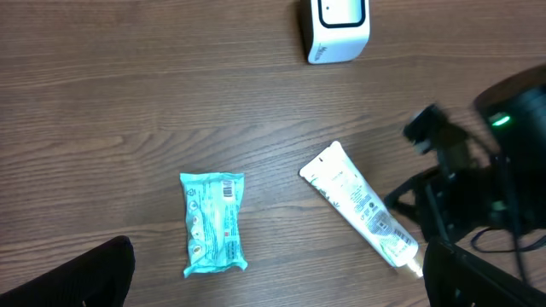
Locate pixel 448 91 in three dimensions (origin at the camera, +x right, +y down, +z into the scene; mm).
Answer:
(308, -111, 487)

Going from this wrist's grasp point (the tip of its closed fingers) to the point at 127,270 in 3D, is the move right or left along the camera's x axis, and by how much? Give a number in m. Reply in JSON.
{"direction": "left", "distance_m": 0.049}

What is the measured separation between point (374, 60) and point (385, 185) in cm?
21.3

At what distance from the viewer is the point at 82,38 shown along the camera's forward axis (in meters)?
0.392

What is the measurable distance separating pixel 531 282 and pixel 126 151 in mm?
655

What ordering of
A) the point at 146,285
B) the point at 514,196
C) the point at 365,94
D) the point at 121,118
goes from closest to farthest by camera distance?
the point at 514,196 → the point at 146,285 → the point at 121,118 → the point at 365,94

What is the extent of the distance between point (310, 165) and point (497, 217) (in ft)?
0.744

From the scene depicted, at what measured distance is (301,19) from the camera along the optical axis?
1.504 ft

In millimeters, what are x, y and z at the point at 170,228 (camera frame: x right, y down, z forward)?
(-138, 99, 366)

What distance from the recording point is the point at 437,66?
1.616 ft

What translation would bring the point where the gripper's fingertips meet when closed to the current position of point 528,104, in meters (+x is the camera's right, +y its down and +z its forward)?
(0.170, -0.067, 0.087)

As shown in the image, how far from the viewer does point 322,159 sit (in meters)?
0.414

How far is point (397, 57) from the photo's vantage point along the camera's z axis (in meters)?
0.481

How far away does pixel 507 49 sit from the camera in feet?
1.737

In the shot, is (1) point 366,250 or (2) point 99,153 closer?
(2) point 99,153

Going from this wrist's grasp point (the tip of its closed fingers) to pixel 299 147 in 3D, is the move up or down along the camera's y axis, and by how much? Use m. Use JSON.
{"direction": "up", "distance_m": 0.045}

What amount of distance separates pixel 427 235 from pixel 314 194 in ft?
0.549

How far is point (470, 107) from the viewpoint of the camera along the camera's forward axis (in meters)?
0.489

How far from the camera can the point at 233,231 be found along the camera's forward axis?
35.9 centimetres

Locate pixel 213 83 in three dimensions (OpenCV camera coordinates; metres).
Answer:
(-0.091, -0.105, 0.413)

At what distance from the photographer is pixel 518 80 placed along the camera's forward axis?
7.95 inches

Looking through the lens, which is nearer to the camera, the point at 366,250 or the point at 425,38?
the point at 366,250

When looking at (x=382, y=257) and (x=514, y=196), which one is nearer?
(x=514, y=196)

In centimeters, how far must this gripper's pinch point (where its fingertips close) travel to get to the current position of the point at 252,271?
30.7

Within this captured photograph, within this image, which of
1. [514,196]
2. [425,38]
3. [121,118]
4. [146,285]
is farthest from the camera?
[425,38]

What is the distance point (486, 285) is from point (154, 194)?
37.2 cm

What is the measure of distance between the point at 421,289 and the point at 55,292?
0.328 ft
